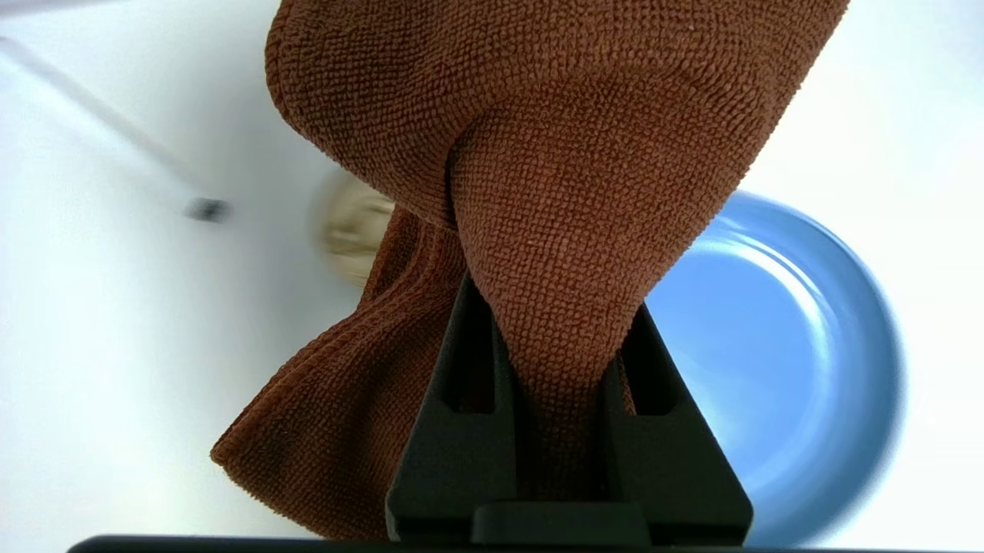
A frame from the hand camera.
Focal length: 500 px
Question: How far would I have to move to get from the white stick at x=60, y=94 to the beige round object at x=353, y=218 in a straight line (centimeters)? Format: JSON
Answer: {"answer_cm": 19.4}

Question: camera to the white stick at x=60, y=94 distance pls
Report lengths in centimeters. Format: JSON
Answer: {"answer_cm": 28.3}

